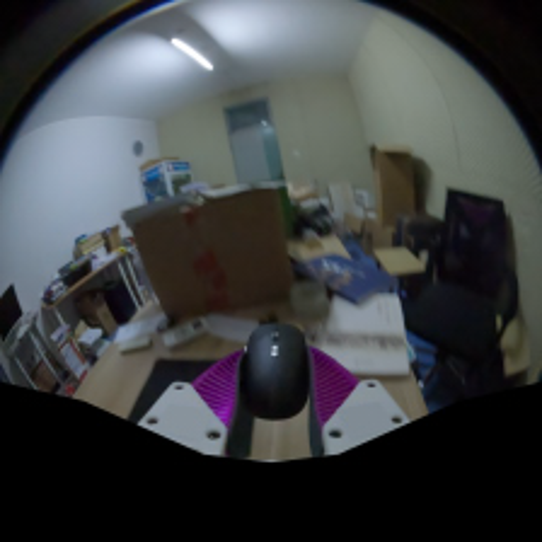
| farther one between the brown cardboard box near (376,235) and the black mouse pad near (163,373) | The brown cardboard box. |
